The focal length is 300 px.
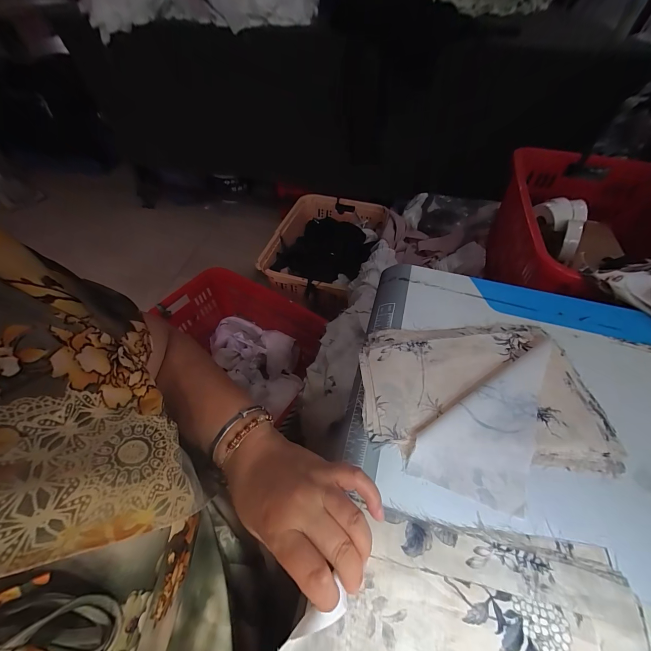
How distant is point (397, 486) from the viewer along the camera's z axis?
28.0 centimetres

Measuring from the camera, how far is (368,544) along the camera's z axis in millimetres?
217

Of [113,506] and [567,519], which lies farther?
[567,519]

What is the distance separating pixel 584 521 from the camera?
0.267 m

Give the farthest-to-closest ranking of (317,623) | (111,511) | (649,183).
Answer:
1. (649,183)
2. (317,623)
3. (111,511)

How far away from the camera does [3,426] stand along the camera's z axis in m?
0.147

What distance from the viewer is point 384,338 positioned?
1.236 feet

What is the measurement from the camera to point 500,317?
0.407 metres

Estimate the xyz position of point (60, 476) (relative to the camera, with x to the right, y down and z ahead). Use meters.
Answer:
(-0.136, 0.078, 0.154)

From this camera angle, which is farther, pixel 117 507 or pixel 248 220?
pixel 248 220

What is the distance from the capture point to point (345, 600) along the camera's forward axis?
0.224 meters

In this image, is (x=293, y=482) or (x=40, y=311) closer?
(x=40, y=311)

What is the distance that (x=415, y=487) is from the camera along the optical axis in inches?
11.01

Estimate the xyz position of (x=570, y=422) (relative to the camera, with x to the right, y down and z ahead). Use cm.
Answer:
(25.2, 10.0, 30.7)

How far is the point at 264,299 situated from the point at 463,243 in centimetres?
72.4

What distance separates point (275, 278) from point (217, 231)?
1.048m

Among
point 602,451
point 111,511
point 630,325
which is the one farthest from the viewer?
point 630,325

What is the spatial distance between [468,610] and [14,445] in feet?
1.028

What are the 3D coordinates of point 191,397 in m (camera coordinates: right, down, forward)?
(-0.135, 0.073, 0.302)

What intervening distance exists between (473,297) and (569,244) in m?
0.454

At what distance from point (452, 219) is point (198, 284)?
0.950m

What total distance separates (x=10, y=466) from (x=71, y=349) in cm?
7.2

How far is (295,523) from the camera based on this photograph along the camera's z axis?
0.207 m
